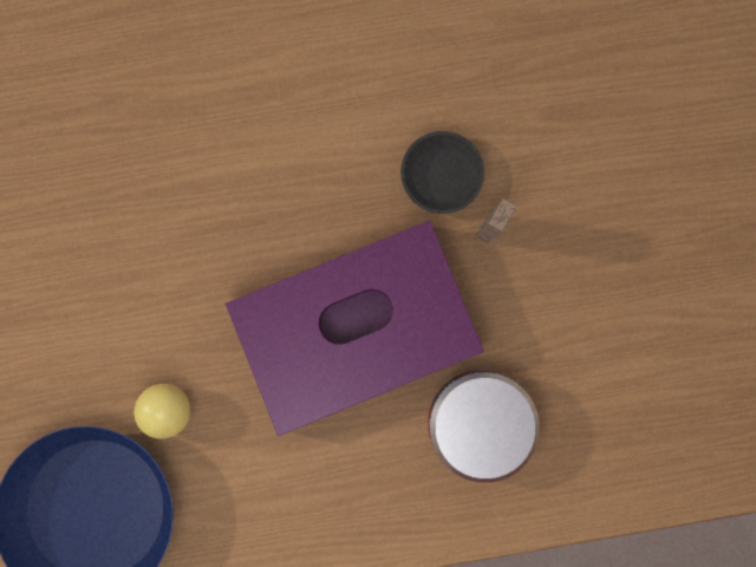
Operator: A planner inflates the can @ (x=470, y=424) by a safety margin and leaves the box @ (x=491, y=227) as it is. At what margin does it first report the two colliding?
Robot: 10.4 centimetres
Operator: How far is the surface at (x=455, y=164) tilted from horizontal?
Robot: 0°
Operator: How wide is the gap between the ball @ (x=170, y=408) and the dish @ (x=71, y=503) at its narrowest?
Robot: 0.9 centimetres
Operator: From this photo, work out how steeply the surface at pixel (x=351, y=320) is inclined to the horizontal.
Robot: 0°
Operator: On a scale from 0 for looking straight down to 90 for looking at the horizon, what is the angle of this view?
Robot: 3°
